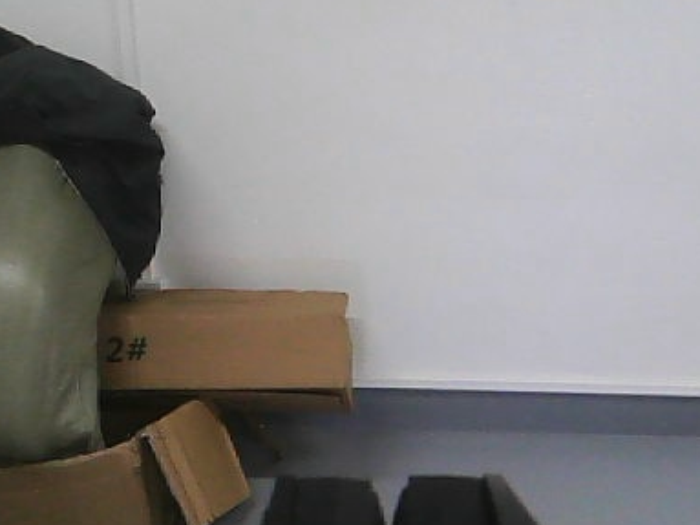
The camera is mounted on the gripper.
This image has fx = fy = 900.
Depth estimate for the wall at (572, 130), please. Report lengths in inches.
~72.5 in
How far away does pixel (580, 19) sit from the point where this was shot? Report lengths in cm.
~177.9 cm
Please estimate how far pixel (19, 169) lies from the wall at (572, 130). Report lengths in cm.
~106.0 cm
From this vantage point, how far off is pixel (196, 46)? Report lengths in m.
~1.861 m
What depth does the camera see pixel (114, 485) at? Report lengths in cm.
~151.2 cm
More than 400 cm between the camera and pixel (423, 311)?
no
